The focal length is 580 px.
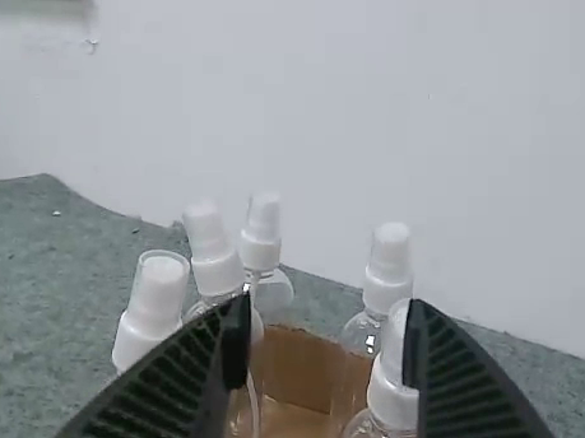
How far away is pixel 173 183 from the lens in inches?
22.91

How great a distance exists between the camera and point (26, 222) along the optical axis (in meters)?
0.577

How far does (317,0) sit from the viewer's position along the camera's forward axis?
457mm

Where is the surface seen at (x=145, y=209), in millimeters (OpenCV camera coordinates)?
(-154, -10, 608)

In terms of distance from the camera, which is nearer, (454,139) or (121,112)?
(454,139)

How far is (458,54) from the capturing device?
1.366 feet

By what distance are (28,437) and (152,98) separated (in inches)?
13.59

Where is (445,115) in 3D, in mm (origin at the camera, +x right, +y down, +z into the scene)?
(116, -79, 434)

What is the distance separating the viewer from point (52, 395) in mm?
356

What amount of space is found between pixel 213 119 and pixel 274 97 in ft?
0.234

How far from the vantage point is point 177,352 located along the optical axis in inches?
4.06

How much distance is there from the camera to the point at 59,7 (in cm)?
59.5

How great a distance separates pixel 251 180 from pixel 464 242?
199 mm

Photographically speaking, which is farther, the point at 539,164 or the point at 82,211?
the point at 82,211

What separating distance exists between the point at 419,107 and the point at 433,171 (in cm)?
5.1

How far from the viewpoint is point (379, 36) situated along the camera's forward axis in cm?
44.2

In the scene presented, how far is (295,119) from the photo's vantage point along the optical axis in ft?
1.638

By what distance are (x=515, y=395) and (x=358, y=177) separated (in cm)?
39.6

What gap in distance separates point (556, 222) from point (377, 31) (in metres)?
0.195

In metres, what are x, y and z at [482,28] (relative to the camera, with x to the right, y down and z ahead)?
(0.135, -0.135, 0.404)
